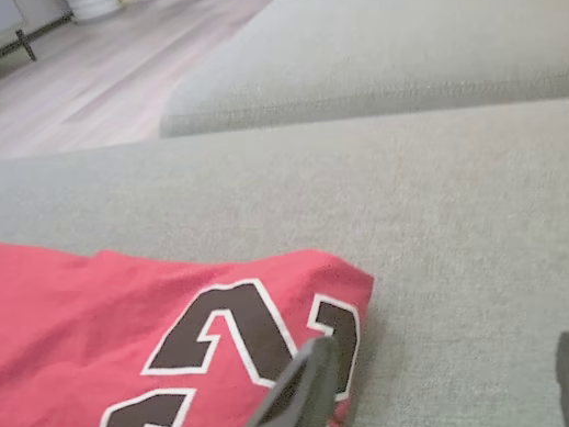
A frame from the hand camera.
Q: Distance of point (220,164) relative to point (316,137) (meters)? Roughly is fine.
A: 0.07 m.
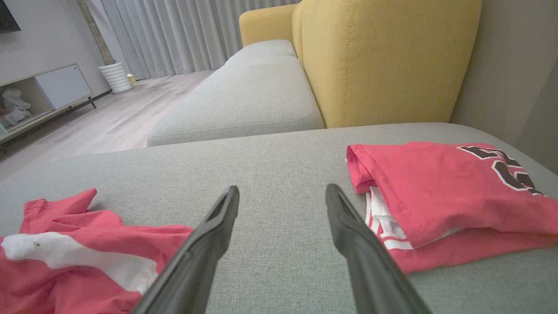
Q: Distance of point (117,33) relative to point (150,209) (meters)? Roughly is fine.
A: 4.41 m.
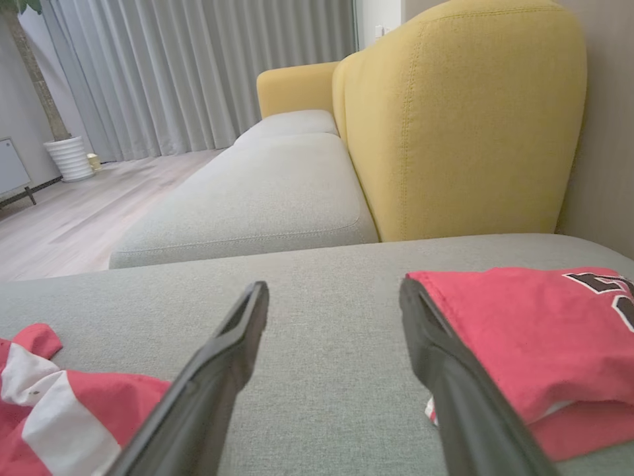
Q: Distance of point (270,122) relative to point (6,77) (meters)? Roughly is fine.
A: 2.41 m.
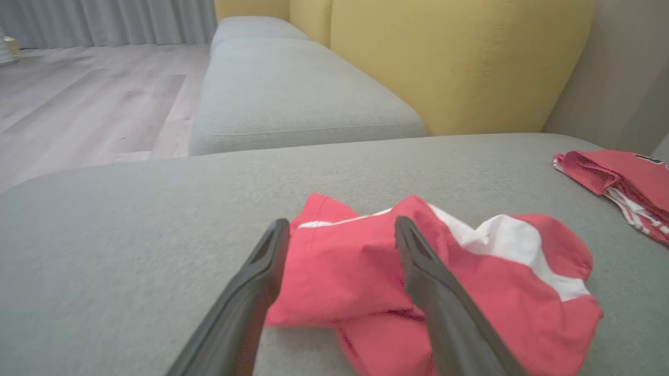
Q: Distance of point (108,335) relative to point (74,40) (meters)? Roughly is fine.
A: 4.06 m.
